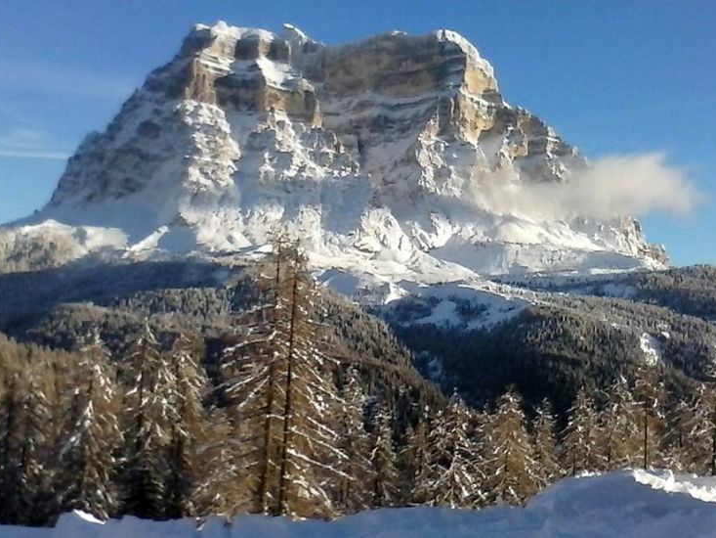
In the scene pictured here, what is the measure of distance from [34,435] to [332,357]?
20.9 meters

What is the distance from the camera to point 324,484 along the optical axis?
70.9 feet

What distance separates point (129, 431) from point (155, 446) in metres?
1.24

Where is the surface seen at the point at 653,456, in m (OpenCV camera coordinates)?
(12.30, 7.78, 34.17)

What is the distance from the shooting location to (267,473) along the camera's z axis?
18.3 m

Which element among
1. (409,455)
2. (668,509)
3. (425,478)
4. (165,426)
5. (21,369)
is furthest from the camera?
(21,369)

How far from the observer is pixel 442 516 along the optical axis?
484 inches

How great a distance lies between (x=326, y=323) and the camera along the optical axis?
19.3 m

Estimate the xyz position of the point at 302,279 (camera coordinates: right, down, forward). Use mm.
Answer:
(-1260, 234, 18630)

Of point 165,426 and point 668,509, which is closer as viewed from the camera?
point 668,509

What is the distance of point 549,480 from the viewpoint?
37932 millimetres

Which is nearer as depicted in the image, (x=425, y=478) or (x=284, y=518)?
(x=284, y=518)

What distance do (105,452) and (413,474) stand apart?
21.4 m

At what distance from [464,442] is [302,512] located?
57.1ft

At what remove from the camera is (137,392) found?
2989 centimetres

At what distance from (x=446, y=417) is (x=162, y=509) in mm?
16328

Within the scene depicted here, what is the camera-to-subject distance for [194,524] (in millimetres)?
12580

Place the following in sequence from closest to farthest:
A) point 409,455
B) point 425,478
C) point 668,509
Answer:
point 668,509, point 425,478, point 409,455

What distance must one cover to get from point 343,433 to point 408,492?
8.88 m

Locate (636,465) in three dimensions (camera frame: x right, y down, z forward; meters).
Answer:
(11.42, 8.04, 33.73)

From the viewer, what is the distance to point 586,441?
37.6 meters

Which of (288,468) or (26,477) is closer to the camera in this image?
(288,468)

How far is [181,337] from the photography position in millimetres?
35219
